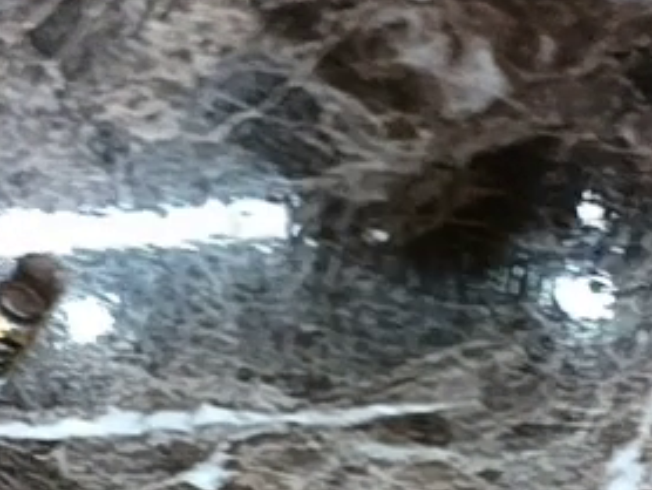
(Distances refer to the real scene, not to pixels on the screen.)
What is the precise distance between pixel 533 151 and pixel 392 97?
21mm

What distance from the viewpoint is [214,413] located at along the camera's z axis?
0.454ft

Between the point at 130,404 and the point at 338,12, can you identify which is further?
the point at 130,404

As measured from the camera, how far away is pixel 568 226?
0.373ft

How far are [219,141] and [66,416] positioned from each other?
0.065m

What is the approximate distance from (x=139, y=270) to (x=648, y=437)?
91 mm

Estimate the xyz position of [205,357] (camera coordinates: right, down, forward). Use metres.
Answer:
(-0.020, 0.019, 0.133)

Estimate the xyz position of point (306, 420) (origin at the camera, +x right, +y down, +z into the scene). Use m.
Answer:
(-0.004, 0.030, 0.137)

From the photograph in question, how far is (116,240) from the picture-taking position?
4.90 inches

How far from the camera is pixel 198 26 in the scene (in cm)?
10.7

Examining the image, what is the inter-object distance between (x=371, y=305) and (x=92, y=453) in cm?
6.5

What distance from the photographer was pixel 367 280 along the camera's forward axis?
0.400 feet

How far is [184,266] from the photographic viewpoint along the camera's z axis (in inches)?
4.91

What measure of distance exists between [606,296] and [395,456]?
0.154ft

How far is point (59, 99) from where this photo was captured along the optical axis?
0.375ft

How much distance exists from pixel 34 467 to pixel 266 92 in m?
0.093

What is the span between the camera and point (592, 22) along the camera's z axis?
0.328 feet

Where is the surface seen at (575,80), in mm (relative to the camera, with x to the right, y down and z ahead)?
(34, -22, 104)

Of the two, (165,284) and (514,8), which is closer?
(514,8)

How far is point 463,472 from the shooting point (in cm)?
13.8

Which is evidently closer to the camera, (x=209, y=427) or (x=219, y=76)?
(x=219, y=76)
